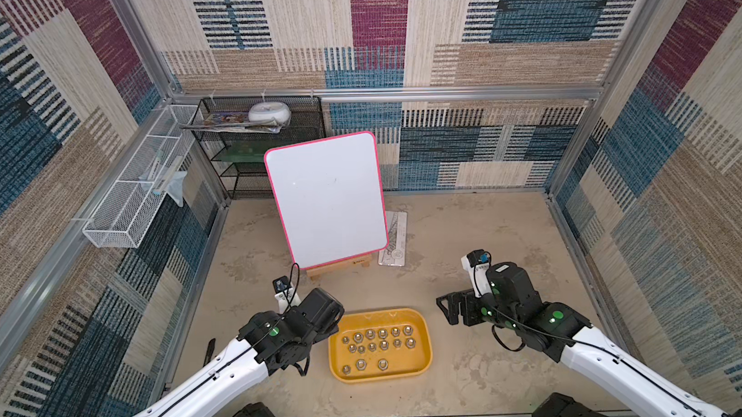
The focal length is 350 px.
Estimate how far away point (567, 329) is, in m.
0.541
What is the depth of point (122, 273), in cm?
77.6
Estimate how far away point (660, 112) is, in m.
0.792
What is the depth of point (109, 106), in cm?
74.6
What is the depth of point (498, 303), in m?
0.619
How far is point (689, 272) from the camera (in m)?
0.730
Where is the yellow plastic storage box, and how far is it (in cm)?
(383, 344), 87.8 cm
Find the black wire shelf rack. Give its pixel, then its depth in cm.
(236, 133), 81.4 cm
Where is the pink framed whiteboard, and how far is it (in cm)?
(332, 197), 89.3 cm
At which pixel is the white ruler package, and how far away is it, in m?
(393, 254), 1.055 m
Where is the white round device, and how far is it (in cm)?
(275, 113), 90.1 cm
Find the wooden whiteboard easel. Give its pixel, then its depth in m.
(370, 261), 1.016 m
